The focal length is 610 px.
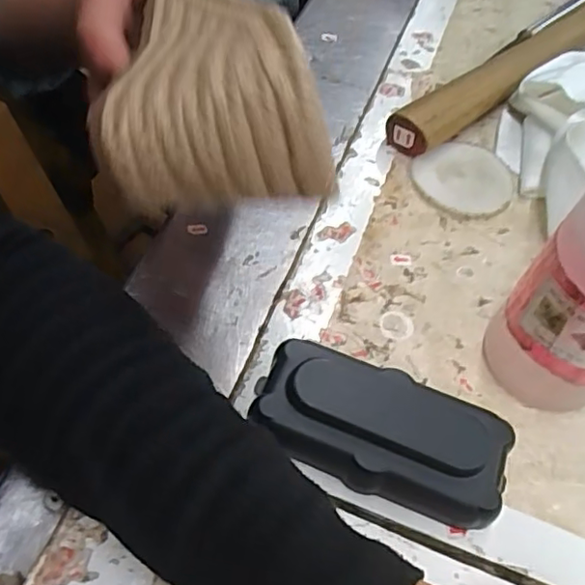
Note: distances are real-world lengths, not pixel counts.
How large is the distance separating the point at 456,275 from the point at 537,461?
102 mm

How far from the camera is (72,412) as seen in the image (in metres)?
0.20

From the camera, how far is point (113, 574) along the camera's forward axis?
0.22 meters

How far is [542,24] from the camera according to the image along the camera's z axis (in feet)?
1.50

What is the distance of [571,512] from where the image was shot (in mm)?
265

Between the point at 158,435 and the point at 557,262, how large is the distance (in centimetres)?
16.1

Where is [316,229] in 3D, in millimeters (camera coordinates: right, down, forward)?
(12, -35, 336)

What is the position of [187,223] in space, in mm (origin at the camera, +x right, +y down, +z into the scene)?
(-60, -39, 341)

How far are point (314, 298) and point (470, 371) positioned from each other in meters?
0.08

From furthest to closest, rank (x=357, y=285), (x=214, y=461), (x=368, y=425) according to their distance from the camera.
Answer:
(x=357, y=285), (x=368, y=425), (x=214, y=461)

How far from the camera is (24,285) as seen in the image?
22.9 centimetres

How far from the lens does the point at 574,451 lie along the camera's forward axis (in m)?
0.28

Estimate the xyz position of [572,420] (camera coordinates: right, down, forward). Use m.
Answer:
(0.128, 0.059, 0.289)

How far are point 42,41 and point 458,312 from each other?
0.28 metres

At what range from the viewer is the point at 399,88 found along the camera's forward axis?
1.343 feet

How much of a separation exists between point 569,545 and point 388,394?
0.309ft

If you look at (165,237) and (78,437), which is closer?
(78,437)

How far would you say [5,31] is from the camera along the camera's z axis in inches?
14.56

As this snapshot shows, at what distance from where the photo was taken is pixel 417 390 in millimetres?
269

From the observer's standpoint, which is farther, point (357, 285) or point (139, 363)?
point (357, 285)

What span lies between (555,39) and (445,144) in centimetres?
13.8

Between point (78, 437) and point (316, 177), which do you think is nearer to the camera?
point (316, 177)

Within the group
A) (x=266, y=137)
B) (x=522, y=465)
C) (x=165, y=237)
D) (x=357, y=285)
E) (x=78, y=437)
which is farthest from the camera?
(x=165, y=237)
